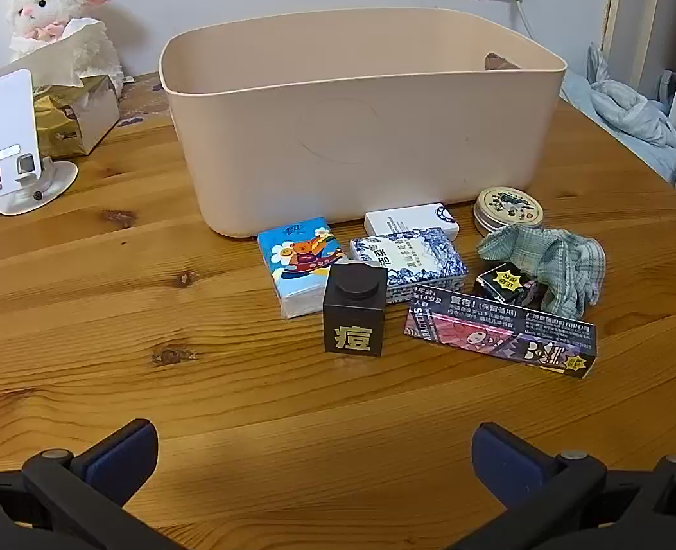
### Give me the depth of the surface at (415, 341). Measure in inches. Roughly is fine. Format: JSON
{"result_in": 11}

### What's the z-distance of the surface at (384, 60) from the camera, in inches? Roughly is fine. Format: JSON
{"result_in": 18}

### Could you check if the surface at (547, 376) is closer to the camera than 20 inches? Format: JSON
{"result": true}

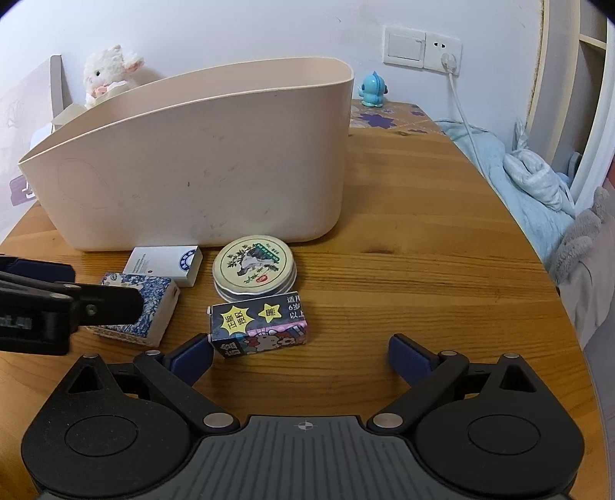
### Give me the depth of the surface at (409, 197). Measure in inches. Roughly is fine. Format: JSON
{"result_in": 10}

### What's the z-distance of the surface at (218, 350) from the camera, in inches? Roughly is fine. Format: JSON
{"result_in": 6}

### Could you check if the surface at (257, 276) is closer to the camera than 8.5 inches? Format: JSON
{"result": true}

